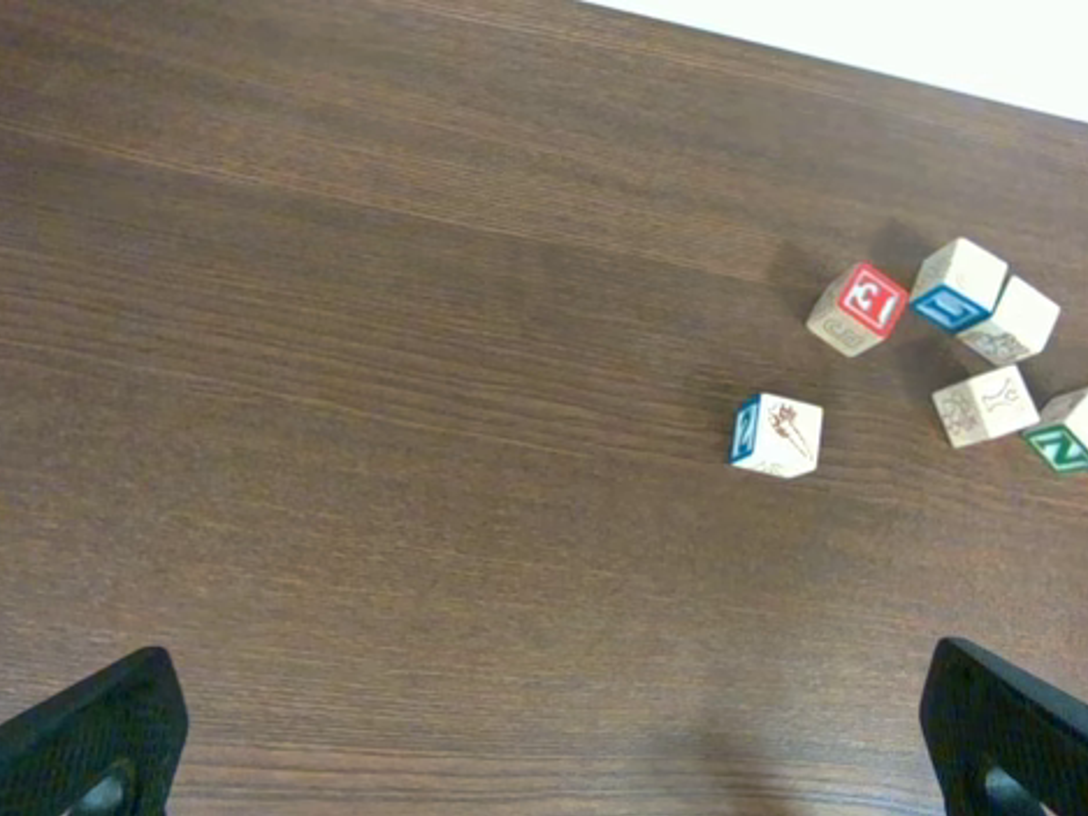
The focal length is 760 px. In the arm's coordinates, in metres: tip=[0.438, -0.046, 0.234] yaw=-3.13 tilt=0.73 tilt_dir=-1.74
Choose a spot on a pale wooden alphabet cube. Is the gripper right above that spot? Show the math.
Pale wooden alphabet cube: pixel (775, 432)
Spot straight below the gripper: (462, 637)
Error right in the image: about 0.136 m
Error up in the image: about 0.091 m
Image right, in the arm's axes = (cos(yaw), sin(yaw)) = (cos(-3.13), sin(-3.13)) = (-1.000, -0.012)
Image up, in the arm's axes = (-sin(yaw), cos(yaw)) = (0.012, -1.000)
Move = error right * image right + error up * image up = 0.136 * (-1.000, -0.012) + 0.091 * (0.012, -1.000) = (-0.135, -0.093) m
Goal = tip + move = (0.438, -0.046) + (-0.135, -0.093) = (0.303, -0.139) m
Length of the move = sqrt((-0.135)^2 + (-0.093)^2) = 0.164 m
Lined up (within 0.02 m)? 0.164 >= 0.02, so no
